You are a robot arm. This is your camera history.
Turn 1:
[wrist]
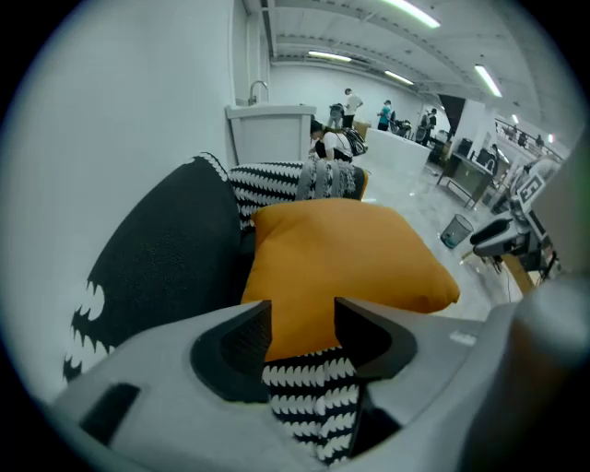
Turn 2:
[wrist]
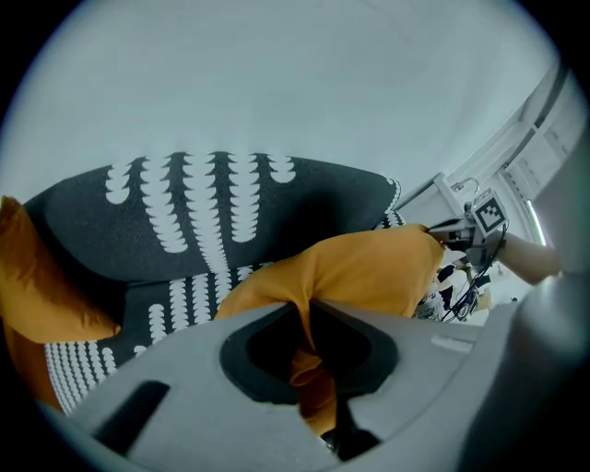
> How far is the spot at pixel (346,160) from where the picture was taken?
31.8 cm.
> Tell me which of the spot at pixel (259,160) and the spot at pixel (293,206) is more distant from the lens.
The spot at pixel (293,206).
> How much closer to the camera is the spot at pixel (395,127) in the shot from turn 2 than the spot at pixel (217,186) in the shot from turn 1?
13.6 cm.
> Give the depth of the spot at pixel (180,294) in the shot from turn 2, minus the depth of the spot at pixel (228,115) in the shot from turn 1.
-28.3 cm.
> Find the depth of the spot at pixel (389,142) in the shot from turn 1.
203.1 cm.
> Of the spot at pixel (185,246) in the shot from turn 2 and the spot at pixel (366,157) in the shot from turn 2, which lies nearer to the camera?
The spot at pixel (185,246) in the shot from turn 2.
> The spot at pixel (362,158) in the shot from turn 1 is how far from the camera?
245.7 cm.
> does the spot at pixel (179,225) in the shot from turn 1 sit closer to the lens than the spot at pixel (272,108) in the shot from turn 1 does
Yep.
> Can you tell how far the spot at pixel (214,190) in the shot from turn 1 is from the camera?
36.9 cm.
